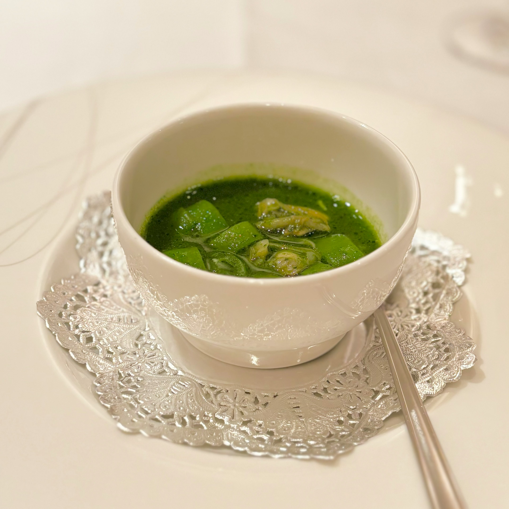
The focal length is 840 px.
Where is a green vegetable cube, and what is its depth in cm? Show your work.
Pixel: (236, 237)
Opposite edges: (210, 245), (258, 231)
Size in pixels = √((258 − 210)² + (245 − 231)²) = 50 px
Actual size ≈ 1.7 cm
Distance = focal length × actual size ÷ size in pixels = 840 × 1.7 ÷ 50 = 28.6 cm
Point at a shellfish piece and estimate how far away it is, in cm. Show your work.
Pixel: (293, 225)
Opposite edges: (256, 225), (330, 227)
Size in pixels = √((330 − 256)² + (227 − 225)²) = 74 px
Actual size ≈ 2.7 cm
Distance = focal length × actual size ÷ size in pixels = 840 × 2.7 ÷ 74 = 30.6 cm
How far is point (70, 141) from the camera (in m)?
0.353
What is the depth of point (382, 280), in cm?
24.8
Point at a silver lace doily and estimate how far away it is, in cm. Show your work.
Pixel: (241, 408)
Opposite edges: (58, 341), (471, 366)
Size in pixels = √((471 − 58)² + (366 − 341)²) = 414 px
Actual size ≈ 13.1 cm
Distance = focal length × actual size ÷ size in pixels = 840 × 13.1 ÷ 414 = 26.6 cm
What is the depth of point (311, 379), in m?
0.268
